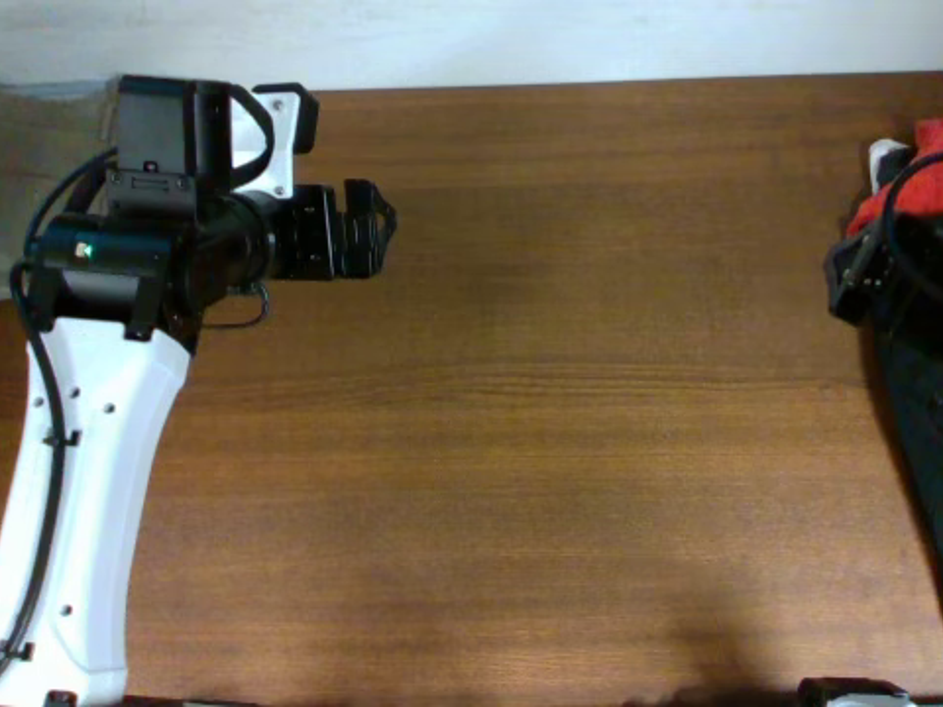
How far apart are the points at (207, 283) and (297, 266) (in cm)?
13.9
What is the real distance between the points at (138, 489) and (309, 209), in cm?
23.1
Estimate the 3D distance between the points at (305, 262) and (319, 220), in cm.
3.1
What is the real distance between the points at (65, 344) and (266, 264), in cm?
16.8
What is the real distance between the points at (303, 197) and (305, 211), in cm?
0.9
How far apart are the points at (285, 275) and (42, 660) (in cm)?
29.9
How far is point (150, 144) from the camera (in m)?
0.48
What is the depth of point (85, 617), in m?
0.40
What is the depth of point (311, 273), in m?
0.61
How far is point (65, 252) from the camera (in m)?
0.45
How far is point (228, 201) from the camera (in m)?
0.56
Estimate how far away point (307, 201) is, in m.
0.60
